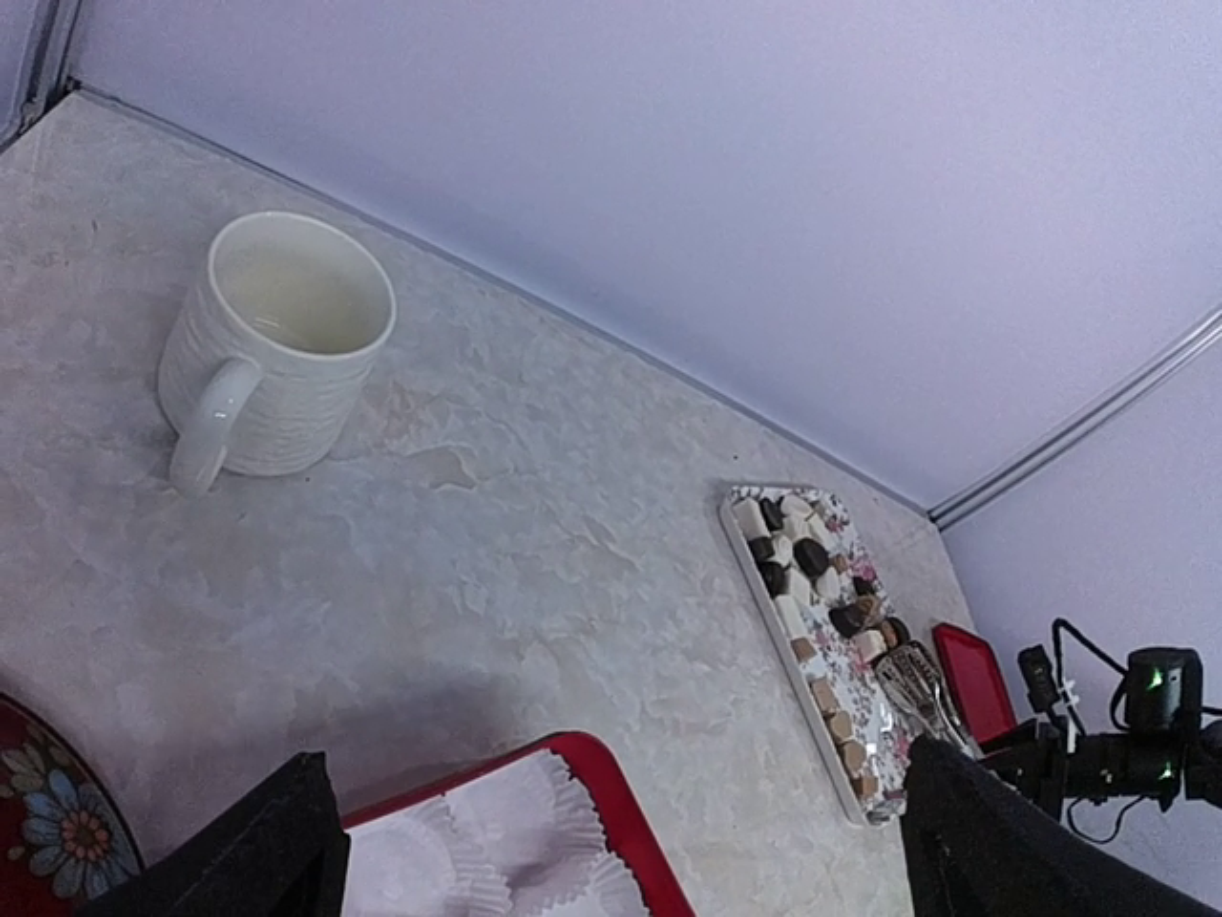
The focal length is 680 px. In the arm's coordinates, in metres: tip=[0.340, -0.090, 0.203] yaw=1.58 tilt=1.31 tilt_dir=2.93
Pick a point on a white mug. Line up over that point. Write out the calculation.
White mug: at (287, 319)
Spot straight below the gripper: (294, 878)
Error right in the picture: about -0.084 m
Error up in the picture: about 0.242 m
Picture right, in the arm's axes = (cos(yaw), sin(yaw)) = (cos(1.58), sin(1.58)) = (-0.009, 1.000)
Picture up, in the arm's axes = (-sin(yaw), cos(yaw)) = (-1.000, -0.009)
Move = error right * picture right + error up * picture up = -0.084 * (-0.009, 1.000) + 0.242 * (-1.000, -0.009) = (-0.241, -0.086) m
New position = tip + move = (0.340, -0.090) + (-0.241, -0.086) = (0.099, -0.176) m
Distance to move = sqrt((-0.241)^2 + (-0.086)^2) = 0.256 m
Lined up to begin with (within 0.02 m)? 0.256 >= 0.02, so no
